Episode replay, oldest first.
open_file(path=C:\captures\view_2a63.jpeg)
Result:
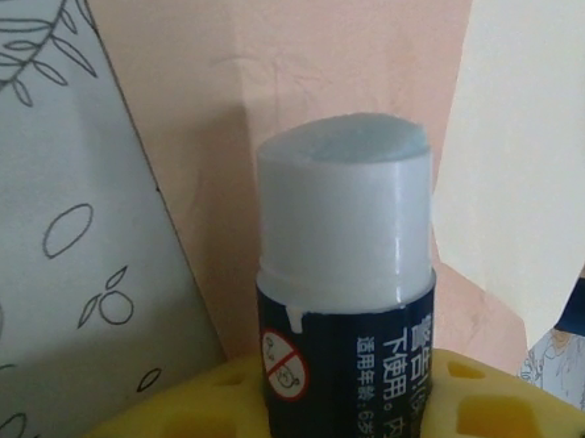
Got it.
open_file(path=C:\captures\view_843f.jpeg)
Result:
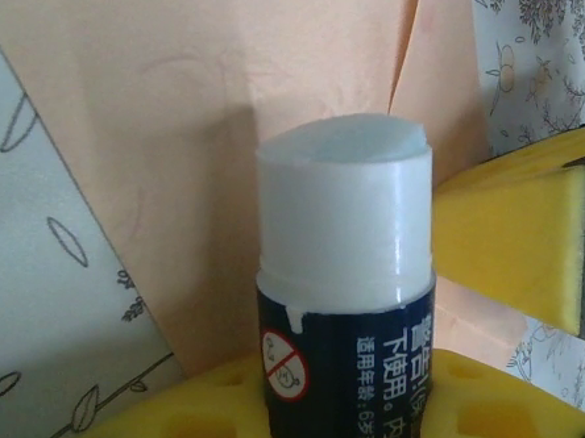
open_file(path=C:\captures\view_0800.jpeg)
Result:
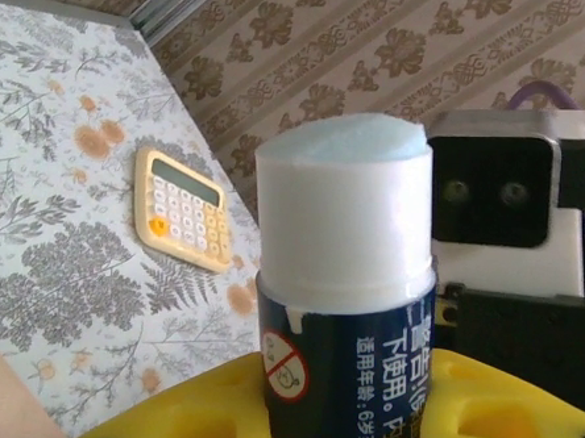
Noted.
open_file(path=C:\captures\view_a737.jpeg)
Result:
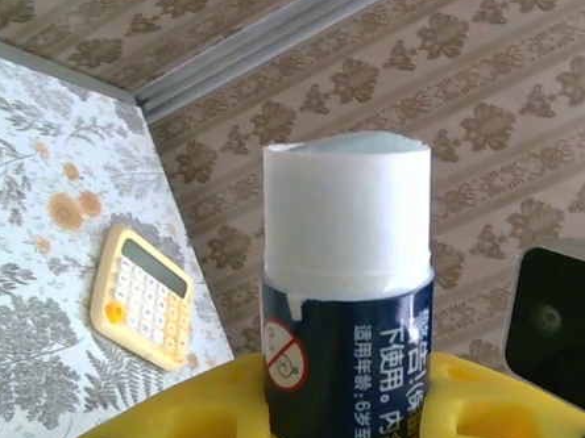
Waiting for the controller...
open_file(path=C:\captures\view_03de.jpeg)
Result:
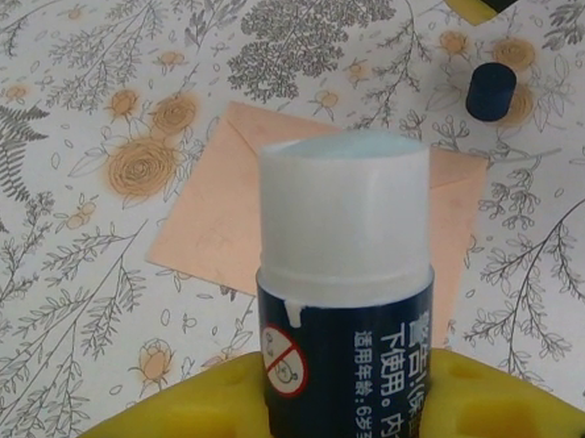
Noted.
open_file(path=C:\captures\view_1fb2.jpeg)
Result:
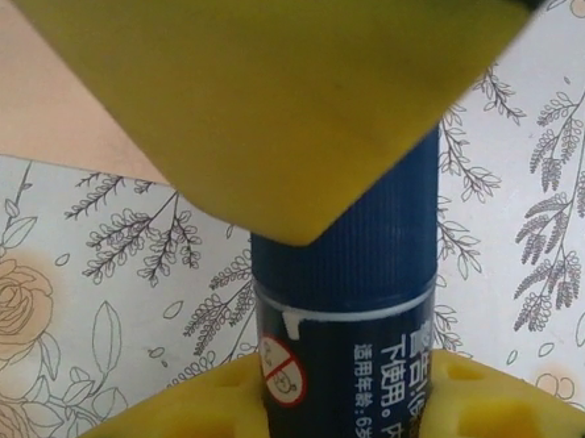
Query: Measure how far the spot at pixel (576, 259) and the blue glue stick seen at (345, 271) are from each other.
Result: ~5.6 in
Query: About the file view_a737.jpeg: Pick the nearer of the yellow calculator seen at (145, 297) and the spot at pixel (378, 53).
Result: It's the yellow calculator seen at (145, 297).
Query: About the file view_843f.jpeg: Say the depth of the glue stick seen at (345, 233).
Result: Maybe 2.3 in.
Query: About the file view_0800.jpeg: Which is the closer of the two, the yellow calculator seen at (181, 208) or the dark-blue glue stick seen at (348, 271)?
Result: The nearer one is the dark-blue glue stick.
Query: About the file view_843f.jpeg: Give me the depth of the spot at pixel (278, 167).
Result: The spot at pixel (278, 167) sits about 2.4 in away.
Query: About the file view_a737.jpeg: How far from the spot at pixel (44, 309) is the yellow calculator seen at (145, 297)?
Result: About 4.2 in, straight-line.
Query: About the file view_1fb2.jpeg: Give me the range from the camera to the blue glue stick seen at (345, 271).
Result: About 2.4 in from the camera.
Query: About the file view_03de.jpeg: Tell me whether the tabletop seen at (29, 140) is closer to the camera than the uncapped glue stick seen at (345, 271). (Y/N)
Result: N
